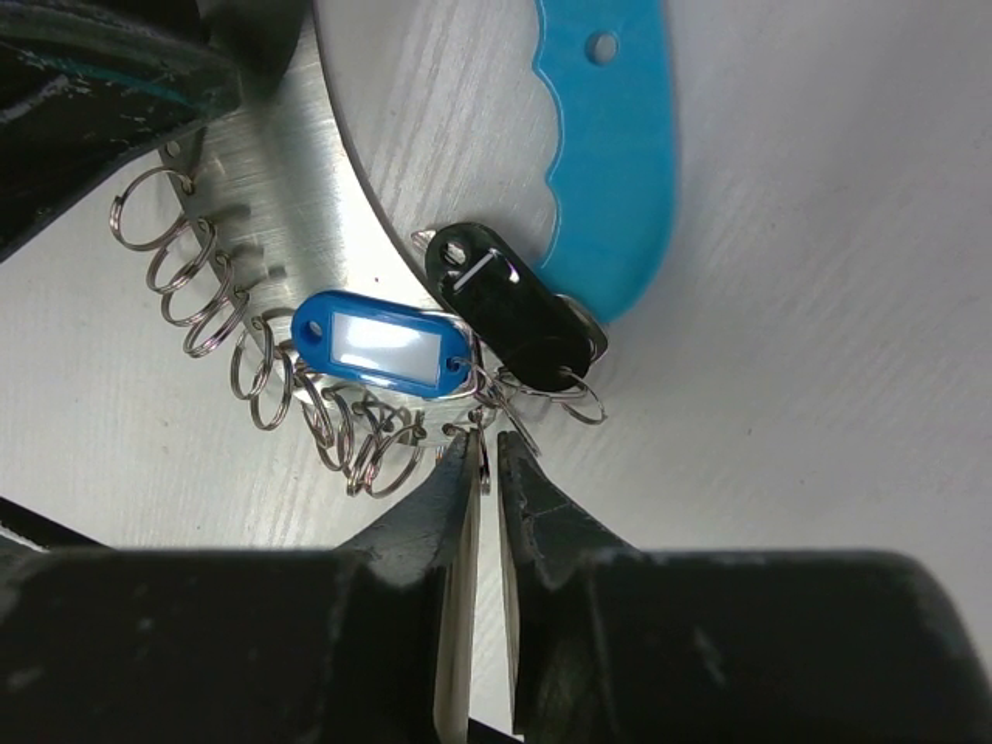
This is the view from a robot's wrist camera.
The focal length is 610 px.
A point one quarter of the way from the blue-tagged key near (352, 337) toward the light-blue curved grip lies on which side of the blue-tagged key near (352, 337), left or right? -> right
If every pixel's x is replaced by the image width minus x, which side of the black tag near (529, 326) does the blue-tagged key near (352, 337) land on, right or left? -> right
